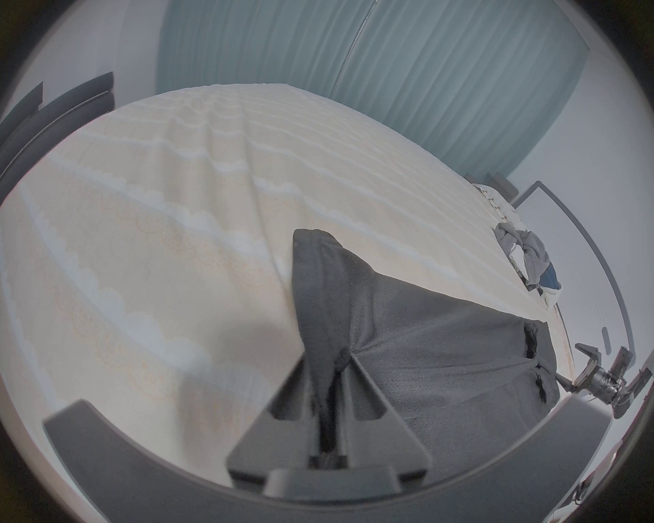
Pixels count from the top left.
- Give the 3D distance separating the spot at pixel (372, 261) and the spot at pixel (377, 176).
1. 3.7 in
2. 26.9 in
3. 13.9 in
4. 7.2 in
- 4. 7.2 in
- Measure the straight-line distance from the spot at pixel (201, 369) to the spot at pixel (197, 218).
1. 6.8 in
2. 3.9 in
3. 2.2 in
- 2. 3.9 in
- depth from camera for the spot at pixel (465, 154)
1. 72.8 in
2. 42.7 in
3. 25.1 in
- 2. 42.7 in
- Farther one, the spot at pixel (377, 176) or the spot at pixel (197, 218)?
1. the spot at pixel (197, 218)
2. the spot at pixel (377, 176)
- 2. the spot at pixel (377, 176)
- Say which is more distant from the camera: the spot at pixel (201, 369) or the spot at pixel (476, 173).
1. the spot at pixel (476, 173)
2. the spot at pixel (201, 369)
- 1. the spot at pixel (476, 173)
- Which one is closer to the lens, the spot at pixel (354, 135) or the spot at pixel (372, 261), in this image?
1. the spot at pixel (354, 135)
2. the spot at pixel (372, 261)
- 2. the spot at pixel (372, 261)
